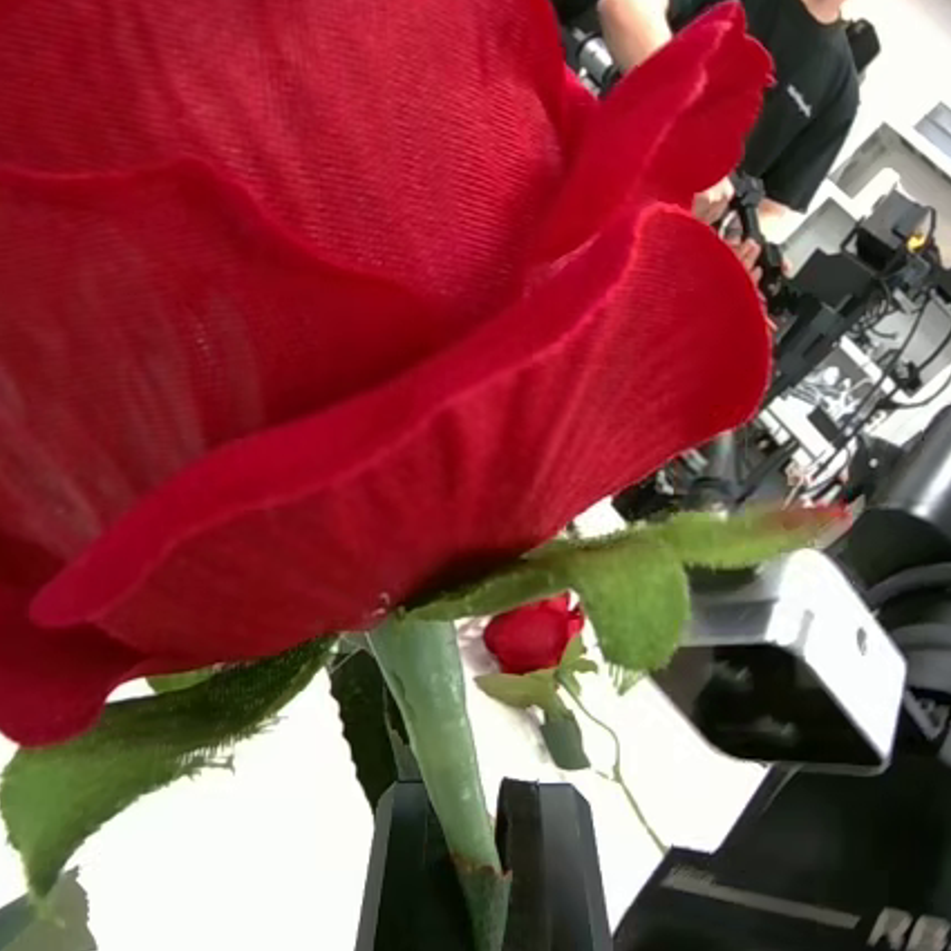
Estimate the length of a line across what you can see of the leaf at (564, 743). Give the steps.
Actual size ≈ 3.9 cm
Endpoints: (556, 716), (572, 769)
Size in pixels = √((572 - 556)² + (769 - 716)²) = 55 px
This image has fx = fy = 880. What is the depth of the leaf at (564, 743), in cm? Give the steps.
Distance = focal length · actual size / size in pixels = 880 · 3.9 / 55 = 62.4 cm
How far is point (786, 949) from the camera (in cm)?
16.9
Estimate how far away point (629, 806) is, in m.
0.661
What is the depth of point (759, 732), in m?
0.178
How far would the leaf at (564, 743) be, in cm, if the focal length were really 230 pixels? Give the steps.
Distance = focal length · actual size / size in pixels = 230 · 3.9 / 55 = 16.3 cm
